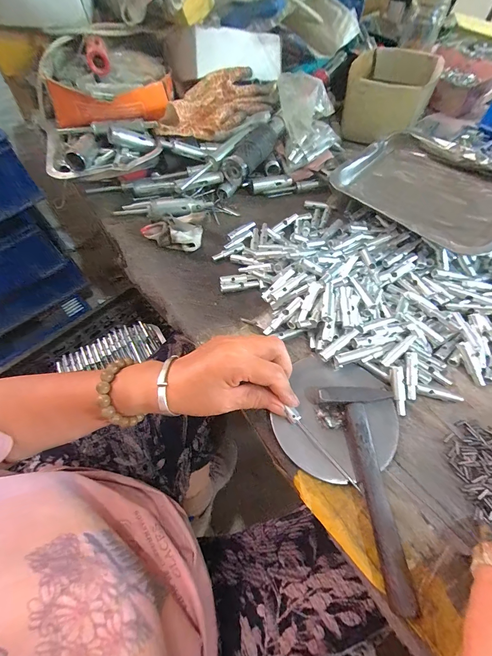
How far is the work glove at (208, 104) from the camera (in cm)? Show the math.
Edge pixels: (155, 132), (251, 73)
Actual size across the view ≈ 18.3 cm
Apparent size = sqrt((251 - 155)^2 + (132 - 73)^2) = 113 px
Focal length ≈ 290 px
Distance = focal length * actual size / apparent size = 290 * 18.3 / 113 = 47.0 cm
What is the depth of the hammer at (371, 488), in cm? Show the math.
Edge pixels: (334, 388), (417, 616)
Actual size across the view ≈ 21.9 cm
Apparent size = sqrt((417 - 334)^2 + (616 - 388)^2) = 243 px
Distance = focal length * actual size / apparent size = 290 * 21.9 / 243 = 26.1 cm
